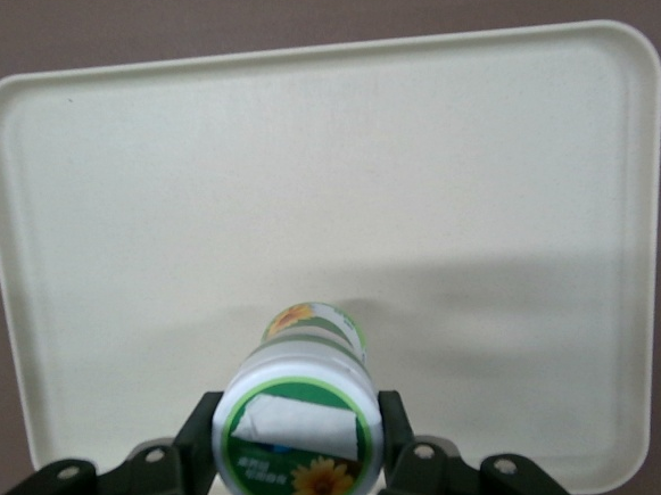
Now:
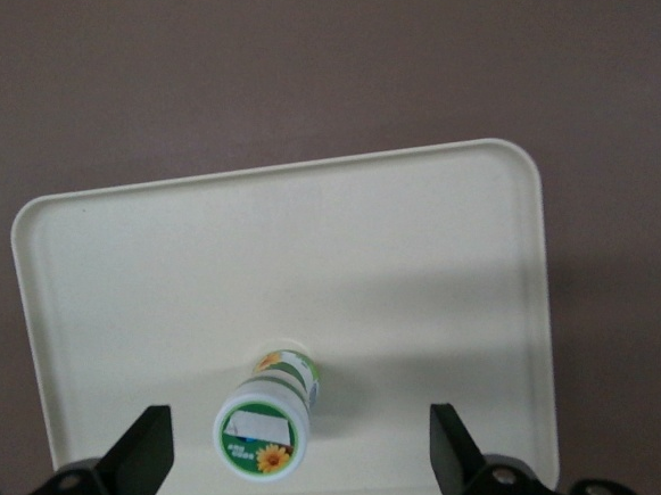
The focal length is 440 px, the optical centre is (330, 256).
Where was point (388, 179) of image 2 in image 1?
[464, 73]
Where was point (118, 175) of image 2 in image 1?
[116, 55]
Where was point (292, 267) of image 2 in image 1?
[335, 183]
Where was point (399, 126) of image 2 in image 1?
[483, 5]
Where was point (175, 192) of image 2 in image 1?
[189, 80]
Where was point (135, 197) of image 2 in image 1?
[138, 84]
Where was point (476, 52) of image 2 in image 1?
out of view
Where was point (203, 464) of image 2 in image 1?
hidden
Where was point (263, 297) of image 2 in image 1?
[295, 219]
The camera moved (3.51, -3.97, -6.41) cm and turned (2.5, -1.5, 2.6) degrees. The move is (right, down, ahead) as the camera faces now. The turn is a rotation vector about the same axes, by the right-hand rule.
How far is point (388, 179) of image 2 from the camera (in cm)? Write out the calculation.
Same point in image 1: (464, 73)
Lens distortion: small
With the camera's turn undone = (464, 73) rotated by (-2.5, 1.5, -2.6) degrees = (466, 88)
Parallax in y = 88 - 179 = -91 px
Pixels from centre = 88 - 256 = -168 px
Depth = (focal length * move down - pixels from centre * move ahead) / parallax = (440 * (-3.97) - (-168) * (-6.41)) / (-91) = (-1746.8 - 1076.88) / (-91) = -2823.68 / (-91) = 31.0 cm
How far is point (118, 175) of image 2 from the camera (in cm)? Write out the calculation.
Same point in image 1: (116, 55)
Lens distortion: small
With the camera's turn undone = (116, 55) rotated by (-2.5, 1.5, -2.6) degrees = (126, 89)
Parallax in y = 89 - 175 = -86 px
Pixels from centre = 89 - 256 = -167 px
Depth = (focal length * move down - pixels from centre * move ahead) / parallax = (440 * (-3.97) - (-167) * (-6.41)) / (-86) = (-1746.8 - 1070.47) / (-86) = -2817.27 / (-86) = 32.8 cm
